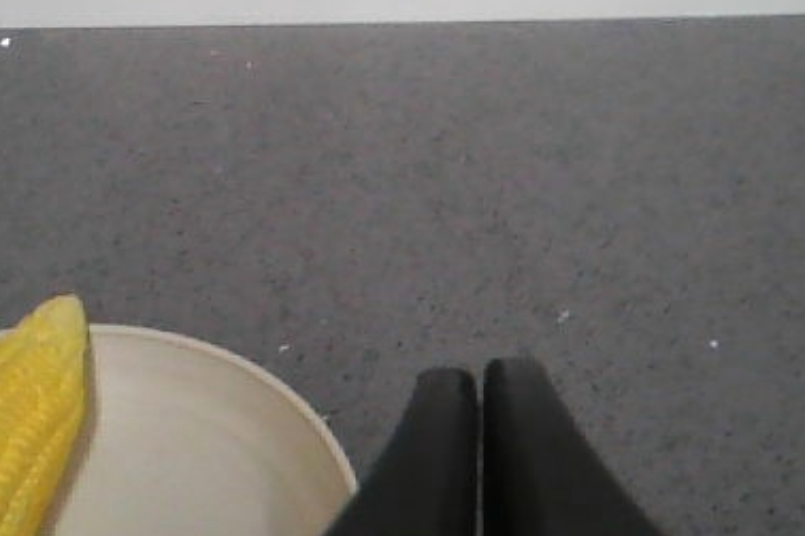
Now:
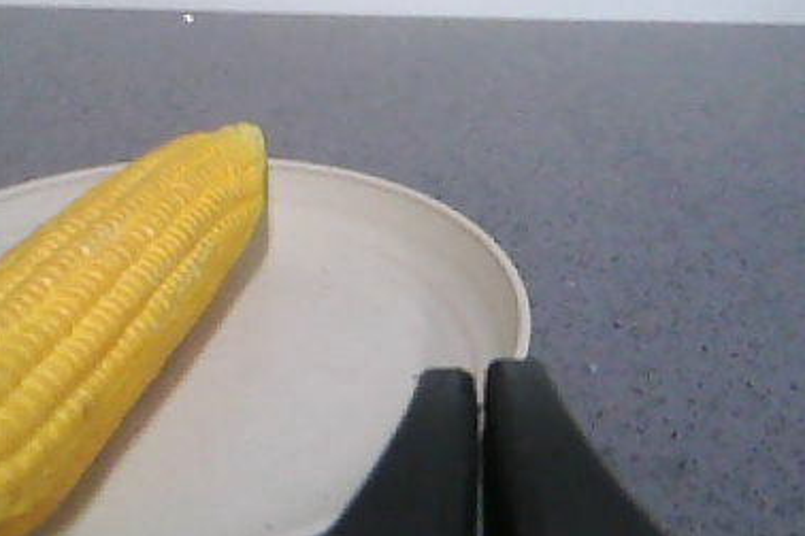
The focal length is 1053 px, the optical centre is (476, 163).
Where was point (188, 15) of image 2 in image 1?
[5, 38]
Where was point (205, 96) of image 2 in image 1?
[27, 172]
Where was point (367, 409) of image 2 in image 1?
out of view
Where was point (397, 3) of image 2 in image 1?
[240, 4]
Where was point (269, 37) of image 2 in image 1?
[98, 67]
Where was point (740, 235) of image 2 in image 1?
[594, 346]
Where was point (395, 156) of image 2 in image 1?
[238, 254]
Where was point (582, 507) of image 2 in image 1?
on the gripper
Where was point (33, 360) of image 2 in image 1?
out of view
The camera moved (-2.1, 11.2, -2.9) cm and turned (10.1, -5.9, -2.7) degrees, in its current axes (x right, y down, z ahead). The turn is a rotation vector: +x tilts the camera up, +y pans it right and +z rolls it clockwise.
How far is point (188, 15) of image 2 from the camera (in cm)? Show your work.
Match in image 1: (5, 38)
Lens distortion: small
With the camera's turn undone = (5, 38) rotated by (-10.1, 5.9, 2.7) degrees = (134, 207)
Shift in y = 207 - 15 = 192 px
Pixels from centre = 207 - 163 = 44 px
Depth = (focal length * move down - pixels from centre * move ahead) / shift = (1053 * 11.2 - 44 * (-2.9)) / 192 = (11793.6 - (-127.6)) / 192 = 11921.2 / 192 = 62.1 cm
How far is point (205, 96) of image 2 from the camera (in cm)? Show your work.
Match in image 1: (27, 172)
Lens distortion: small
With the camera's turn undone = (27, 172) rotated by (-10.1, 5.9, 2.7) degrees = (140, 338)
Shift in y = 338 - 96 = 242 px
Pixels from centre = 338 - 163 = 175 px
Depth = (focal length * move down - pixels from centre * move ahead) / shift = (1053 * 11.2 - 175 * (-2.9)) / 242 = (11793.6 - (-507.5)) / 242 = 12301.1 / 242 = 50.8 cm
